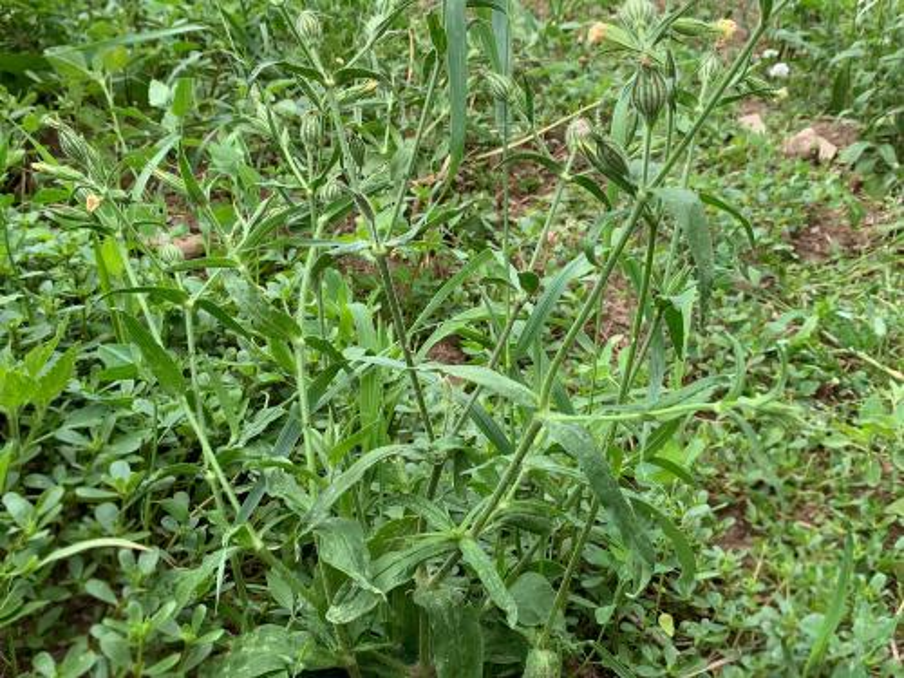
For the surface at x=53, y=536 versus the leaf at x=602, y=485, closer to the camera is the leaf at x=602, y=485.
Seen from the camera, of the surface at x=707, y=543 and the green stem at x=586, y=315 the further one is the surface at x=707, y=543.
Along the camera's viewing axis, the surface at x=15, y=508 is 74.8 centimeters out.
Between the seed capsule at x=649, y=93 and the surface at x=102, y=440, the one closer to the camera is the seed capsule at x=649, y=93.
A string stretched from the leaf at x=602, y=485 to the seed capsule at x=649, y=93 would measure 15.6 centimeters.
